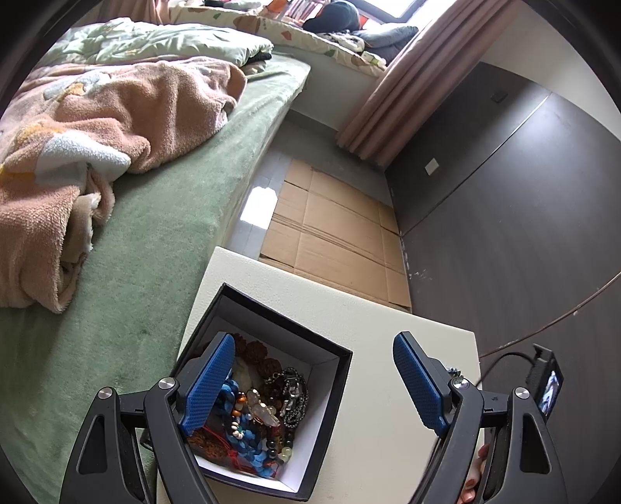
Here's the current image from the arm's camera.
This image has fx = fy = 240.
[request] Taking point [467, 443] as the closer one, how much farther is the black box seen at [297, 362]? I need it in inches. Answer in JSON.
[reply] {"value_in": 6.0}
[request] Estimate depth: the dark wall seen at [505, 194]. I need it in inches. Answer in JSON.
[reply] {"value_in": 26.1}
[request] Out of the curtain seen at [392, 97] and the green sheet seen at [162, 232], which is closer in? Answer in JSON.
[reply] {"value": "green sheet"}
[request] Roughly how far is the black box seen at [297, 362] from the dark wall seen at [505, 194] in the actual scene? I need it in inches. Answer in JSON.
[reply] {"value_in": 37.8}
